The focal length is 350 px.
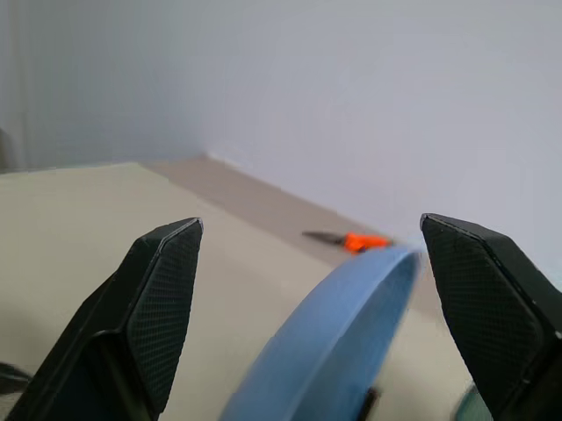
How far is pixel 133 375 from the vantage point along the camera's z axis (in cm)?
6.0

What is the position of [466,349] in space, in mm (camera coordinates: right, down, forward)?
(42, 31, 76)

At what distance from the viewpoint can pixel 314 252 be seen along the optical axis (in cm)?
54.2

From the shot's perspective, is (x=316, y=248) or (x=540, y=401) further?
(x=316, y=248)

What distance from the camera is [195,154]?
2.767ft

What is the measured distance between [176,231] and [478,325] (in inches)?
2.70

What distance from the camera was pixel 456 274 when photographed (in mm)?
80

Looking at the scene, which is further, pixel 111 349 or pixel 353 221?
pixel 353 221

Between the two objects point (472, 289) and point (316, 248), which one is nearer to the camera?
point (472, 289)

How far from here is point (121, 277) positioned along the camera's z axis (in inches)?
2.51

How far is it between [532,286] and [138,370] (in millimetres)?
71

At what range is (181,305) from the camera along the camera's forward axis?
82 millimetres

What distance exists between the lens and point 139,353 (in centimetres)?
6.0

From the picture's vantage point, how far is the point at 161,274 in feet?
0.228

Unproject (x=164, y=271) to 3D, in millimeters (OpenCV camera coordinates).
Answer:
(-23, 13, 72)

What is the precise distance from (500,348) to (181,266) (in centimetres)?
6.9

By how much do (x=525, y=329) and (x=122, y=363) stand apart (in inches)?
2.73

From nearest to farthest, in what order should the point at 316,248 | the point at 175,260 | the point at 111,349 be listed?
the point at 111,349
the point at 175,260
the point at 316,248

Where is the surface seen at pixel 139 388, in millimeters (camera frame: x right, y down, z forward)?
(-25, 32, 62)

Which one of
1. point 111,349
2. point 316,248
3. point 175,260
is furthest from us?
point 316,248

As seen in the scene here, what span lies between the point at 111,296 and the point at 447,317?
0.077 m

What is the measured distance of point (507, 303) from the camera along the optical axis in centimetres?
6.3
